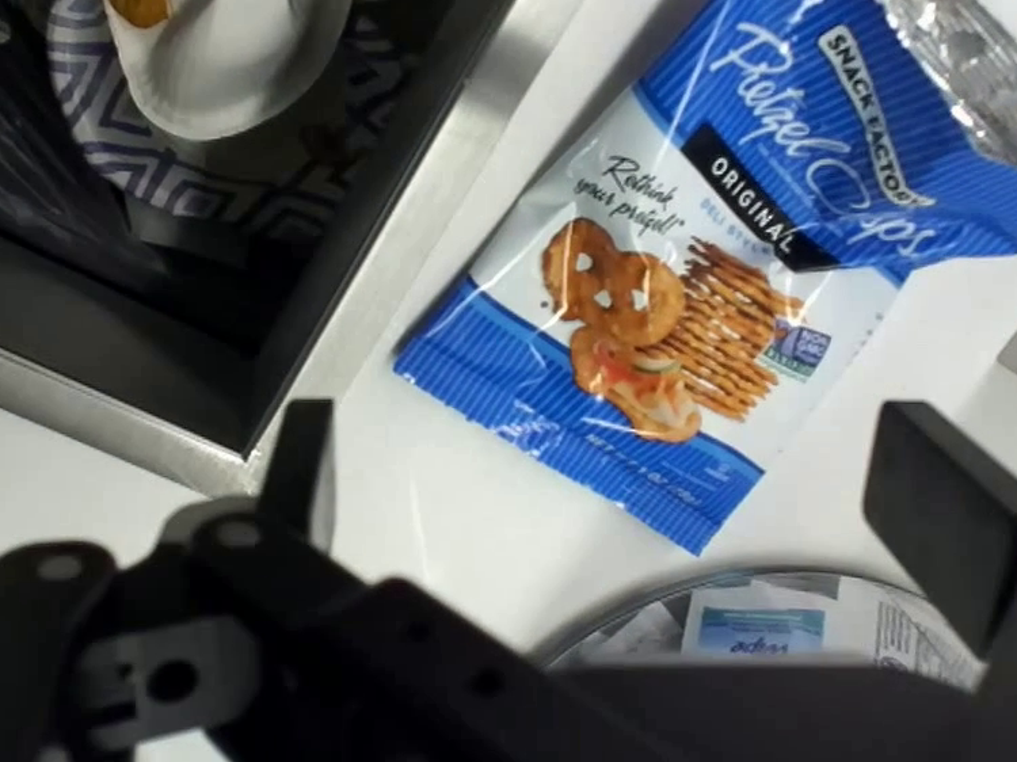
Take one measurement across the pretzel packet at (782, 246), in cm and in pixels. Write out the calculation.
True size ≈ 17.0 cm
Edge pixels: (559, 470), (1001, 28)
Size in pixels = sqrt((1001 - 559)^2 + (470 - 28)^2) = 625 px
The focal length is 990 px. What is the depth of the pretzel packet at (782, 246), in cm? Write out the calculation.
Distance = focal length * true size / size in pixels = 990 * 17.0 / 625 = 26.9 cm
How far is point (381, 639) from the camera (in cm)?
9.0
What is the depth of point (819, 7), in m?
0.251
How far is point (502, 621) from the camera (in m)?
0.359
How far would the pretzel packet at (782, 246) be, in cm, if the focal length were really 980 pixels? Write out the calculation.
Distance = focal length * true size / size in pixels = 980 * 17.0 / 625 = 26.7 cm
